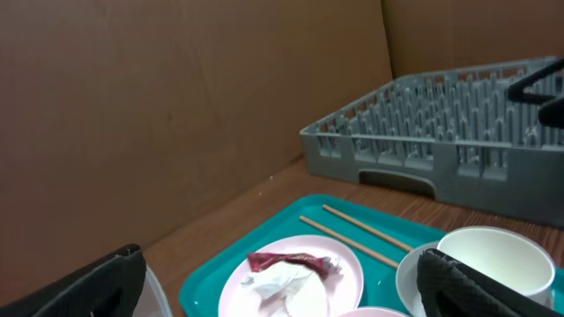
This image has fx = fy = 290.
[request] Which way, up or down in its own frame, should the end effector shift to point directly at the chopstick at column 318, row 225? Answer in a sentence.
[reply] To aim directly at the chopstick at column 318, row 225, the end effector must shift, in its own frame, down.
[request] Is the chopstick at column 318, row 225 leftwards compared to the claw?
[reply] No.
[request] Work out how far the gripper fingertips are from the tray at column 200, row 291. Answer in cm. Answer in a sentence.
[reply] Right now, the tray at column 200, row 291 is 38.3 cm from the gripper tips.
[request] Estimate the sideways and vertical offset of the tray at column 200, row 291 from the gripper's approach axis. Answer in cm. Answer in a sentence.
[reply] The alignment correction needed for the tray at column 200, row 291 in the tool frame is 12.1 cm left and 28.9 cm down.
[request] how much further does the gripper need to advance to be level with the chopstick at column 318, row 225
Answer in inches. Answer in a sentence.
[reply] The forward distance from the fingertips along the approach axis to the chopstick at column 318, row 225 is 12.2 in.
